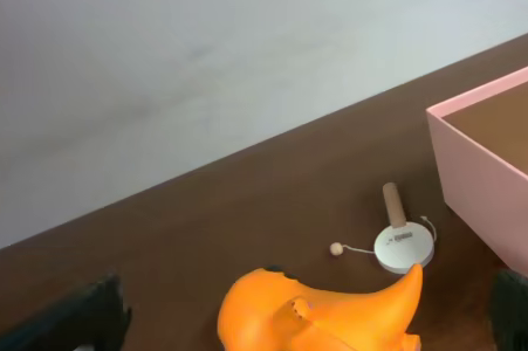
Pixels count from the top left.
[request] What sign is the white disc's horizontal offset from centre if leftward counts as positive, negative or positive?
[reply] negative
[request] To push the white disc toward the gripper, which side of it should your hand go on, right or left, as seen from the camera?
[reply] right
